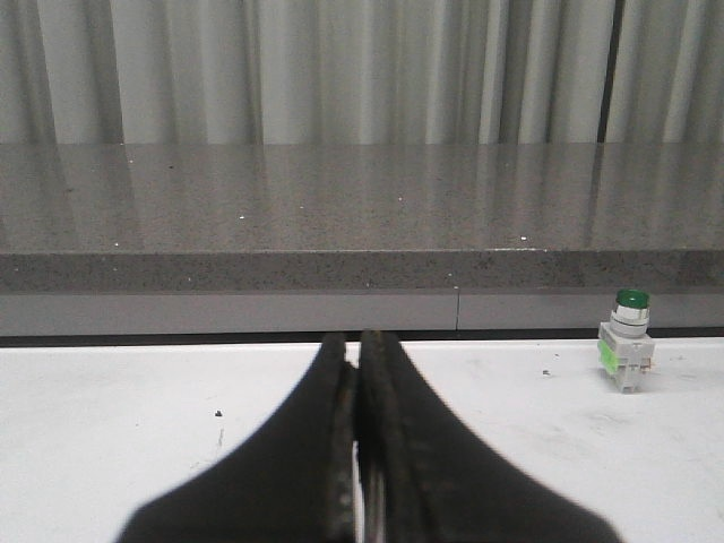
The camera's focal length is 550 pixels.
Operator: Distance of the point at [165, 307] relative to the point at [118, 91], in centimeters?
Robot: My estimate is 72.8 centimeters.
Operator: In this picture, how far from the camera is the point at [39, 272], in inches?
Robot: 20.3 inches.
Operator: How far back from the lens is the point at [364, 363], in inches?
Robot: Somewhere near 4.2 inches.
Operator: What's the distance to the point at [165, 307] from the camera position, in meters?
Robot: I'd estimate 0.534 meters.
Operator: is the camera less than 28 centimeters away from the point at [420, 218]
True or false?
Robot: false
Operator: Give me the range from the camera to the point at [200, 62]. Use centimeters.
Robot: Roughly 105.9 centimeters.
